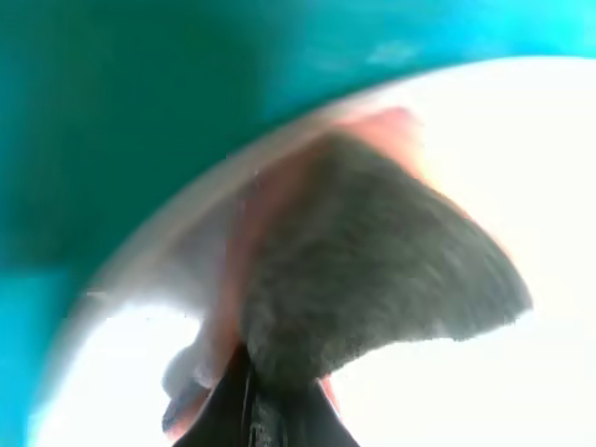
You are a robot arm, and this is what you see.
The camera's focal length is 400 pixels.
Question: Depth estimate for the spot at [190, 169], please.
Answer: roughly 8.5 cm

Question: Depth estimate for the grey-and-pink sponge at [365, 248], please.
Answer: roughly 10.0 cm

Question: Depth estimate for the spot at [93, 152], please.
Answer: roughly 7.7 cm

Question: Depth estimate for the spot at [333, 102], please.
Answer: roughly 8.6 cm

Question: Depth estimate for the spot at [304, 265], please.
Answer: roughly 9.8 cm

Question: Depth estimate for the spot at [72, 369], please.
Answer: roughly 9.8 cm

